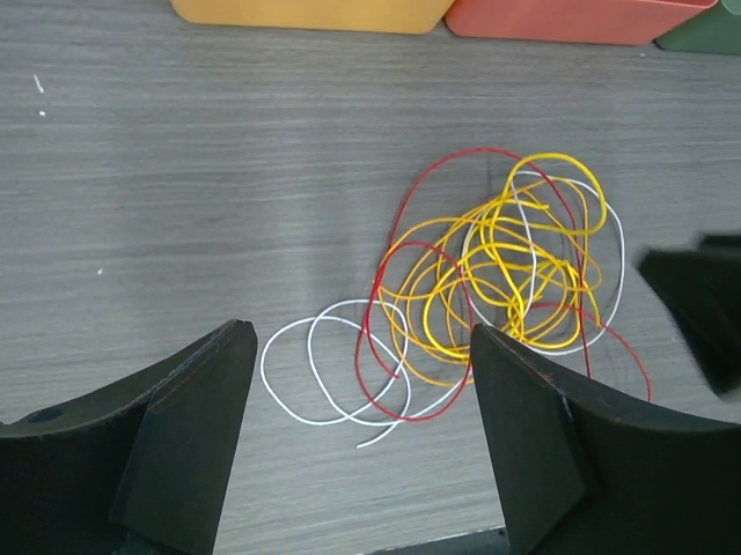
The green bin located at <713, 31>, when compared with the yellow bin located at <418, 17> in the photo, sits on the right.
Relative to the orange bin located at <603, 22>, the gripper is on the left.
